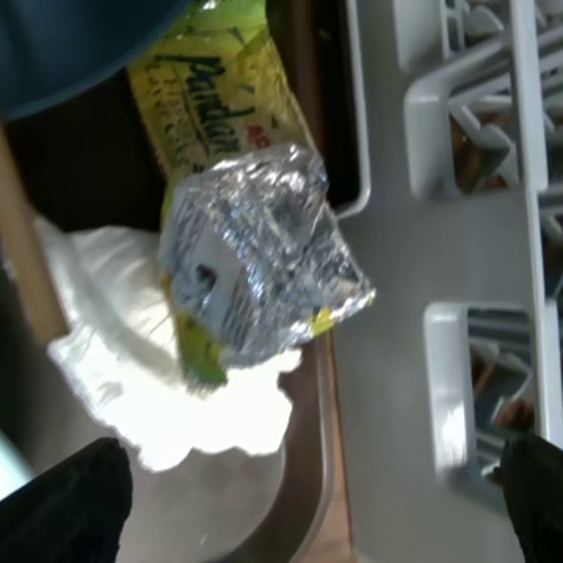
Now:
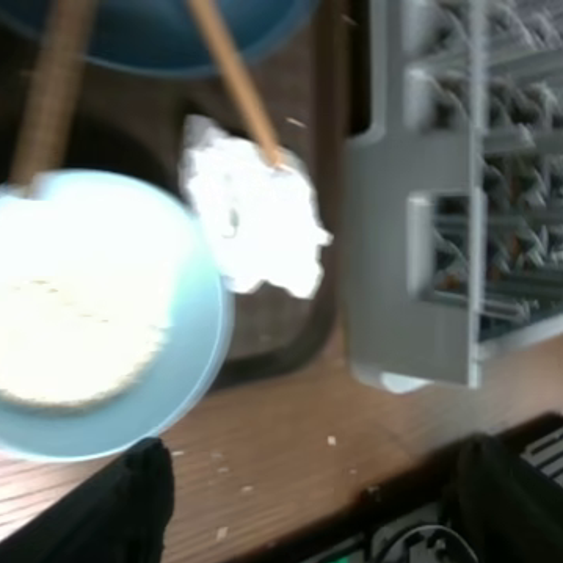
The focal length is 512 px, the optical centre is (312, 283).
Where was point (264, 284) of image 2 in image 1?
[193, 454]
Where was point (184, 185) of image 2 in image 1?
hidden
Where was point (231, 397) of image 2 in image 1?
out of view
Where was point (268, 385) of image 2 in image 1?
out of view
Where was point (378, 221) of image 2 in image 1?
[380, 344]
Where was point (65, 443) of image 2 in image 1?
out of view
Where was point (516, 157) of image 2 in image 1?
out of view
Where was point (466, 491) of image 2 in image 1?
on the gripper
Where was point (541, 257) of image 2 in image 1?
out of view
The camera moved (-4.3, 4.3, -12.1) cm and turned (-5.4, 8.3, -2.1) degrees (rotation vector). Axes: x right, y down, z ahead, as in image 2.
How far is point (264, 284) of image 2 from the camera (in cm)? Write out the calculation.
Same point in image 1: (193, 454)
Lens distortion: small
Without the rotation = (193, 454) rotated by (5.4, -8.3, 2.1) degrees = (110, 402)
Disparity in x = 110 - 264 = -154 px
Pixels from centre = 110 - 312 = -202 px
Depth = (focal length · move right - pixels from centre · move ahead) / disparity = (512 · (-4.3) - (-202) · (-12.1)) / (-154) = (-2201.6 - 2444.2) / (-154) = -4645.8 / (-154) = 30.2 cm
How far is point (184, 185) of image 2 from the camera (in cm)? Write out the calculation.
Same point in image 1: hidden, so can't triangulate
Depth by eye ≈ 26.9 cm
